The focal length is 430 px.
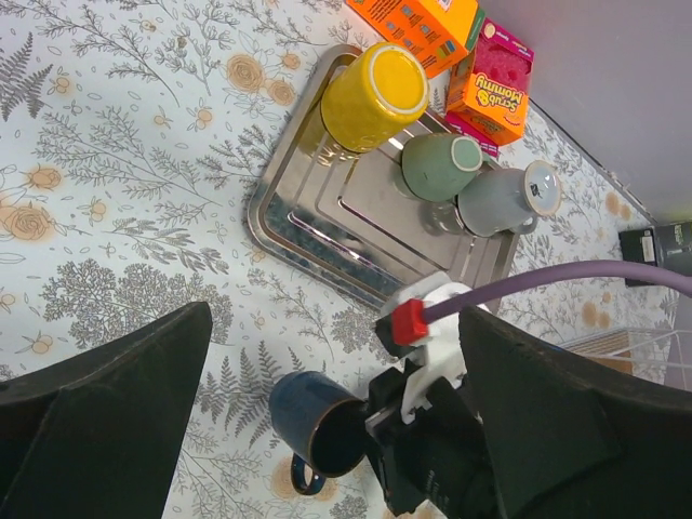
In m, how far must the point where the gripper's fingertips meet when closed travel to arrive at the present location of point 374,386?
0.124

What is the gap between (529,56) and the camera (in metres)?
0.577

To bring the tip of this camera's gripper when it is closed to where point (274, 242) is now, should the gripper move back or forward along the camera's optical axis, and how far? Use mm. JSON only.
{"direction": "forward", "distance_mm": 271}

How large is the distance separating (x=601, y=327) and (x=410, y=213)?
0.411 meters

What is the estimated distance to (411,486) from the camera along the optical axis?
0.262 metres

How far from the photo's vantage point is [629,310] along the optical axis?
72.0cm

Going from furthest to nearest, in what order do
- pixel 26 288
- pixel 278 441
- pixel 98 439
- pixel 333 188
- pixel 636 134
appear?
1. pixel 636 134
2. pixel 333 188
3. pixel 278 441
4. pixel 26 288
5. pixel 98 439

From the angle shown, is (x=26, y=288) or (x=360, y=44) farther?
(x=360, y=44)

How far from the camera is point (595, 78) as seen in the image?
0.587m

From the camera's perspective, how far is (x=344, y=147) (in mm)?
477

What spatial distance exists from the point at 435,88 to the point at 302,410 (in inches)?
17.14

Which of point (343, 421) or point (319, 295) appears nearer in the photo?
point (343, 421)

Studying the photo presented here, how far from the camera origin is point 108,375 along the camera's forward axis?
8.6 centimetres

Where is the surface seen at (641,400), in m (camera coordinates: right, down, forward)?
(0.049, 0.022, 0.067)

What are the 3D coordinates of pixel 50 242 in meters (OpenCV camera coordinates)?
(-0.234, -0.017, 0.342)

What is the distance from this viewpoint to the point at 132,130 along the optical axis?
377 mm

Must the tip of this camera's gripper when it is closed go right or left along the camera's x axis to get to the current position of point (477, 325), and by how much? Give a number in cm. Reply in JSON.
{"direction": "right", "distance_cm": 4.5}

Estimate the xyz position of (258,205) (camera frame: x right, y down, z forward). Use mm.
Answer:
(-77, -56, 416)

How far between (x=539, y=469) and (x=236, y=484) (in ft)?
1.223

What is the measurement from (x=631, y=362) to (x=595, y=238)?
0.215 m

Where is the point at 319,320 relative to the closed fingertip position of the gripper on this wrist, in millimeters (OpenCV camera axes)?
(-18, 42, 299)

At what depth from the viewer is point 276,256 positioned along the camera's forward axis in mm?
431

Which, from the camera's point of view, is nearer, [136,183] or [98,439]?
[98,439]

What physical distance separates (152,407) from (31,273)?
0.305 metres

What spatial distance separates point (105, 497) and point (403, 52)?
1.430ft

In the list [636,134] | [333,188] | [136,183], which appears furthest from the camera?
[636,134]

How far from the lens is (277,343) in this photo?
42.5cm
